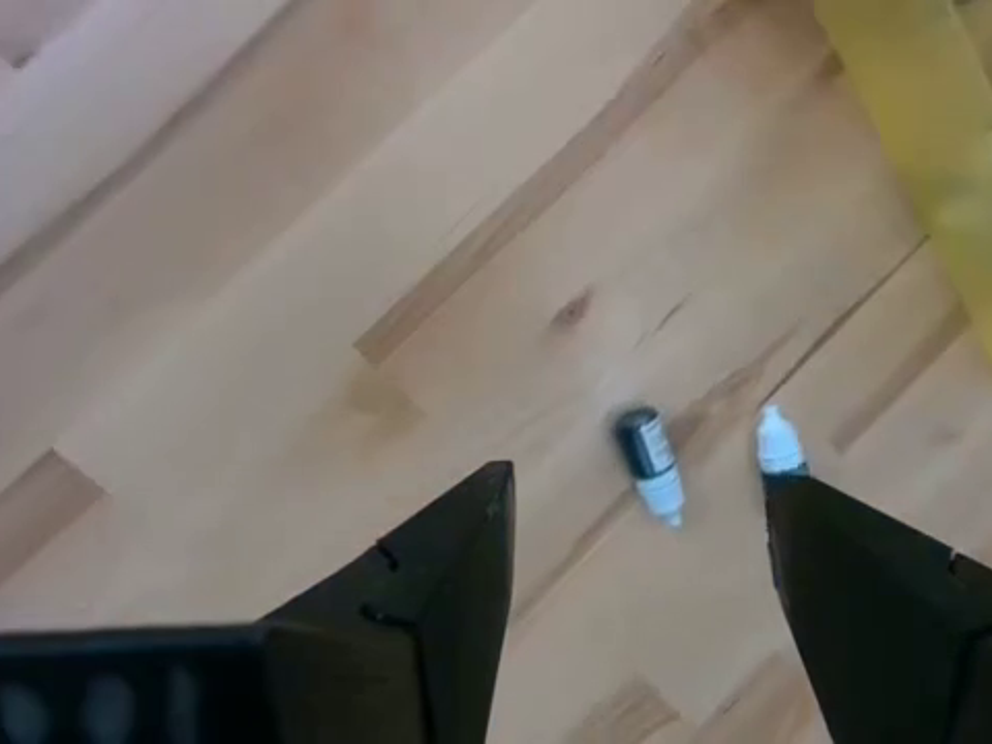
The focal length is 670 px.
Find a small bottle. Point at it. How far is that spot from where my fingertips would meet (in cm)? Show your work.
Where the fingertips would meet: at (650, 495), depth: about 11.0 cm
Small bottle: at (639, 432), depth: about 25.2 cm
Forward = object depth - fingertip depth = 25.2 - 11.0 = 14.2 cm
Right of the fingertips: about 0.9 cm
Down from the fingertips: about 0.1 cm
Straight-line distance = sqrt(forward^2 + right^2 + down^2) = sqrt(14.2^2 + 0.9^2 + 0.1^2) = 14.2 cm
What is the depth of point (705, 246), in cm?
26.7
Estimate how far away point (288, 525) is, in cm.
24.7
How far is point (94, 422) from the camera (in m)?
0.229
